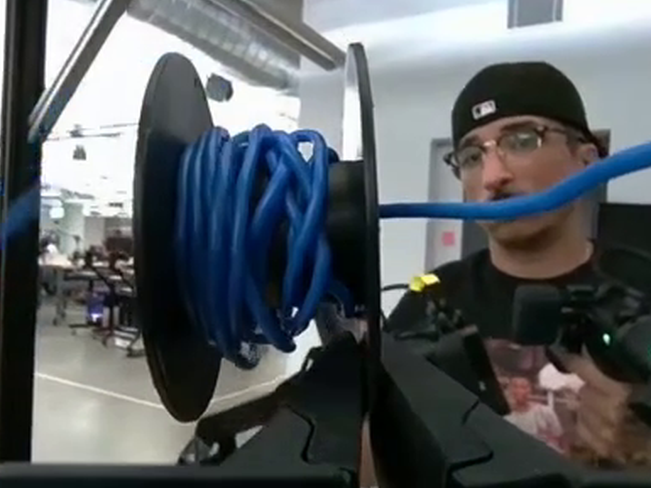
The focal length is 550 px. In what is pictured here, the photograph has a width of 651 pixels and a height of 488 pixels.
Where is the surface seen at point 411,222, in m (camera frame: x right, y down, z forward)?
(0.537, -0.137, 3.481)

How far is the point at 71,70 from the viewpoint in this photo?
56.6 centimetres

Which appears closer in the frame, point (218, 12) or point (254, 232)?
point (254, 232)

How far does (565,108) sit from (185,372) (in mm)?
667

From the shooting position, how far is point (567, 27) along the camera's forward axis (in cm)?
301.5

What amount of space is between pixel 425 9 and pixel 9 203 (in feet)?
10.721

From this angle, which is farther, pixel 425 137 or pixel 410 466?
pixel 425 137

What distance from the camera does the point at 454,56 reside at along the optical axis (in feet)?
10.857

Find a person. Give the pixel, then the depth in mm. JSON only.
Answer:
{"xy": [525, 173], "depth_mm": 656}

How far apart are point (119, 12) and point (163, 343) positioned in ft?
1.778

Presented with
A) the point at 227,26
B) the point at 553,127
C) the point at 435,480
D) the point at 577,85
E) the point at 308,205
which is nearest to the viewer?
the point at 435,480

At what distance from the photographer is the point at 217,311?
0.328 ft

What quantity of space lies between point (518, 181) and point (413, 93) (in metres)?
2.920

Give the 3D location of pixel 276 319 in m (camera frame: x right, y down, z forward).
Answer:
(-0.009, 0.014, 0.102)

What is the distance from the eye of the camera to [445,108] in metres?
3.341

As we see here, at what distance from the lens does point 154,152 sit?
97 mm

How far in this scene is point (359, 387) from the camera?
0.078 meters

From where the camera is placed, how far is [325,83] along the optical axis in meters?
3.691

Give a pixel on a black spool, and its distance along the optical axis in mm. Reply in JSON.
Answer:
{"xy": [168, 240], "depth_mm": 99}
